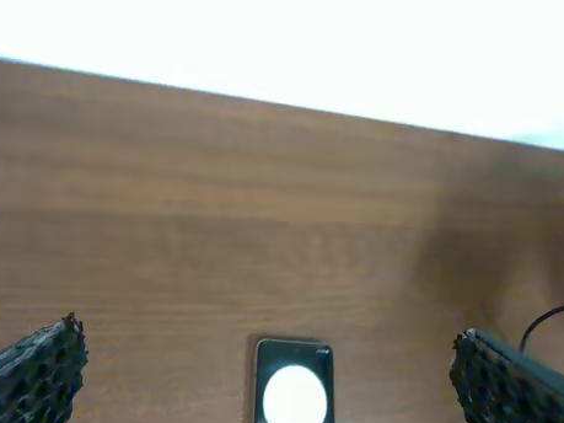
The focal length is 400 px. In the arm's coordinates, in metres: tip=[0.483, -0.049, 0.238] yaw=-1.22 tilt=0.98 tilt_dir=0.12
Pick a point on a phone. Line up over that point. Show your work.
Phone: at (294, 362)
Where the gripper would land: (169, 395)
Error right in the picture ~ 0.100 m
Error up in the picture ~ 0.028 m
Picture right, in the arm's axes = (cos(yaw), sin(yaw)) = (cos(-1.22), sin(-1.22)) = (0.344, -0.939)
Picture up, in the arm's axes = (-sin(yaw), cos(yaw)) = (0.939, 0.344)
Move = error right * picture right + error up * picture up = 0.100 * (0.344, -0.939) + 0.028 * (0.939, 0.344) = (0.061, -0.084) m
Goal = tip + move = (0.483, -0.049) + (0.061, -0.084) = (0.544, -0.133) m
Distance to move = sqrt(0.061**2 + (-0.084)**2) = 0.104 m
Lined up before the move (within 0.02 m)? 0.104 >= 0.02, so no
